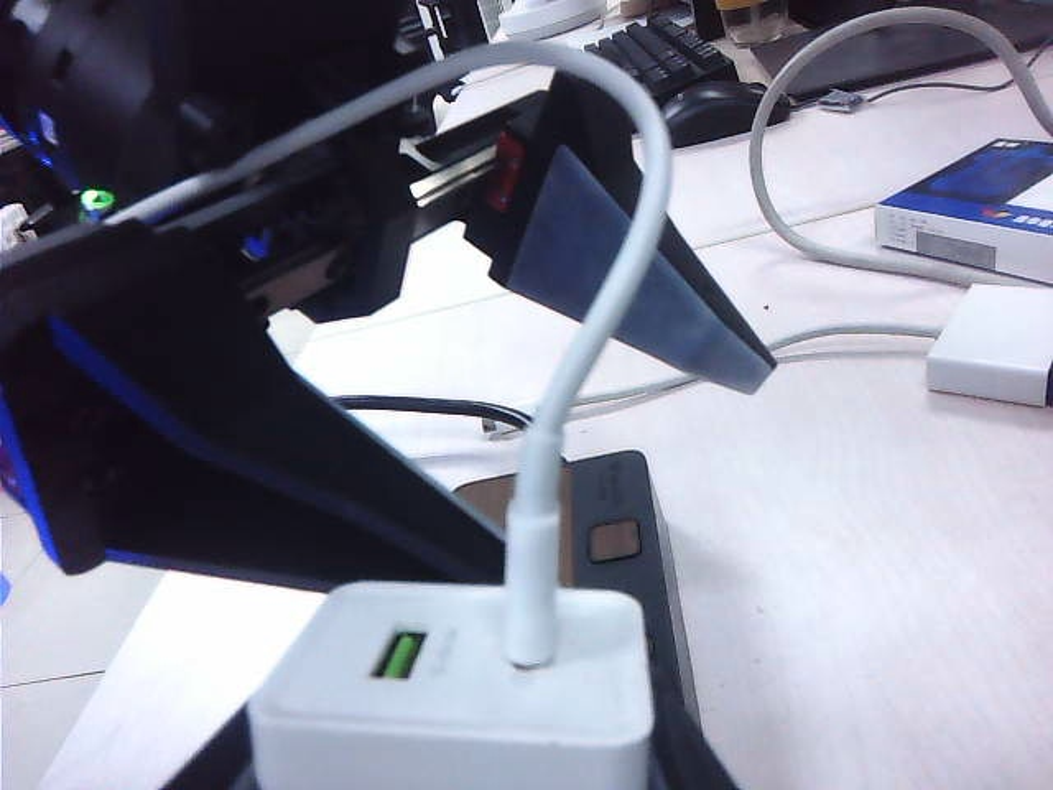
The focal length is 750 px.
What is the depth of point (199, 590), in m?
0.308
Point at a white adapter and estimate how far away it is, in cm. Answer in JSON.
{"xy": [397, 692], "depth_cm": 8.3}
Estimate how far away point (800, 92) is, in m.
0.623
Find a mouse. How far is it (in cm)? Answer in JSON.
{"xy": [711, 111], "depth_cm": 59.9}
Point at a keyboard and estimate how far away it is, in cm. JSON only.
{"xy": [660, 53], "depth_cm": 75.4}
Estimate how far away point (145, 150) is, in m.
0.121
